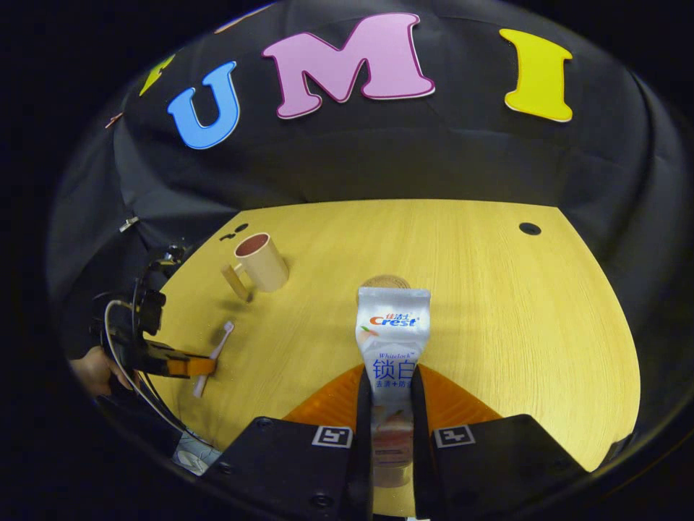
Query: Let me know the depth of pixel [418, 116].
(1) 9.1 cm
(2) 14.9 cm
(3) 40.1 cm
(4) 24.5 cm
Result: 3
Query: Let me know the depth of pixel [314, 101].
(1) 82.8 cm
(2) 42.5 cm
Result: 2
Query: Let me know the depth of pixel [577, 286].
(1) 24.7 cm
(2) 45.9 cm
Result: 1
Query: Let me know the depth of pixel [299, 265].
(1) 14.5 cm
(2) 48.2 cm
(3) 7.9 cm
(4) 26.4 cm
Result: 2
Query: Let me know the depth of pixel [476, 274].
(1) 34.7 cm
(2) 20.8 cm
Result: 1
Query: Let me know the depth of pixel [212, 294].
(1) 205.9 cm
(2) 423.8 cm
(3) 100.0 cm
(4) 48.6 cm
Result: 4
